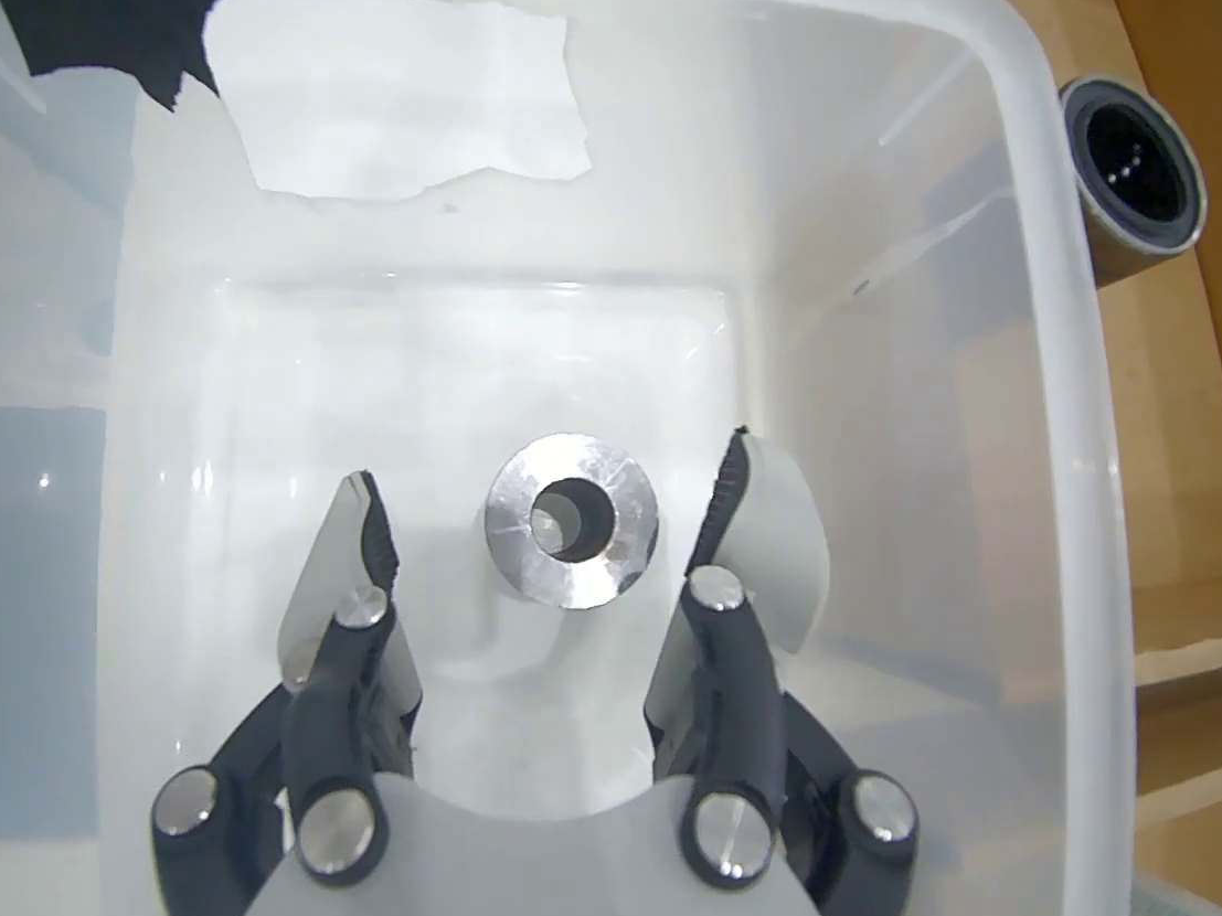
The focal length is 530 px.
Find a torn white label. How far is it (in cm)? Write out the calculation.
Location: (400, 97)
Edge pixels: (219, 92), (572, 92)
Span in pixels = 572 - 219 = 353 px
True span ≈ 7.0 cm
Depth = focal length × true span / span in pixels = 530 × 7.0 / 353 = 10.5 cm
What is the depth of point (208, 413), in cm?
15.9
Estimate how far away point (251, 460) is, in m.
0.16
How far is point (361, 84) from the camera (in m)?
0.10
